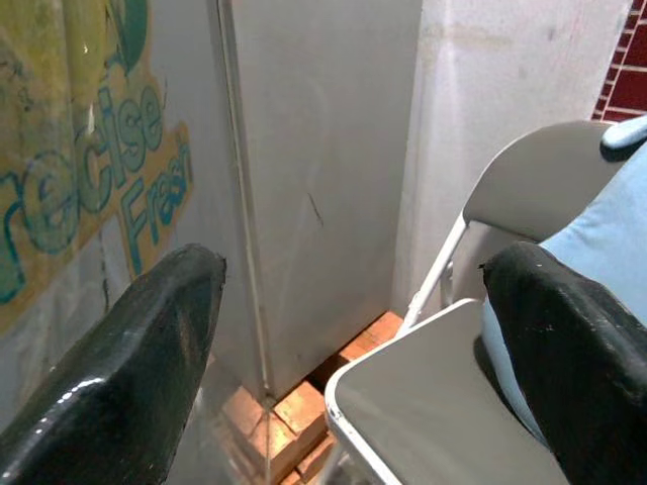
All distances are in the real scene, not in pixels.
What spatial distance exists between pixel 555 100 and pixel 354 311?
0.55m

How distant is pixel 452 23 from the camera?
0.71 meters

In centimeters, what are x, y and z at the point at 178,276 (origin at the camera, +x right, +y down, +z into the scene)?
(-2.8, 0.7, 7.8)

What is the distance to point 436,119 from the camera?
2.610ft

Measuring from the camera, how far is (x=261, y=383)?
75.5 centimetres

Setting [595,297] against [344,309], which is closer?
[595,297]

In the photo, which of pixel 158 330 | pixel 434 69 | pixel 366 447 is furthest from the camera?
pixel 434 69

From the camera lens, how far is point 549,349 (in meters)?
0.08

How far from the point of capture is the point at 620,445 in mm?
60

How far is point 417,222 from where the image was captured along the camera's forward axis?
91.1 centimetres

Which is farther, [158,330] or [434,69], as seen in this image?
[434,69]

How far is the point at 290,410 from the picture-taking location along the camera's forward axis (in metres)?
0.81

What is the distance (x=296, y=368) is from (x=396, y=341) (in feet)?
0.79

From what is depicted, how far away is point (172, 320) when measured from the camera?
2.78 inches

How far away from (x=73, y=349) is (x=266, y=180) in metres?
0.53

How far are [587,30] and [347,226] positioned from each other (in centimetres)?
47.1

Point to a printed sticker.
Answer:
[81,173]

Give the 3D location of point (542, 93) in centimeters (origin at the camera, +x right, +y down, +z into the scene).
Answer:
(34.9, -23.1, 65.2)
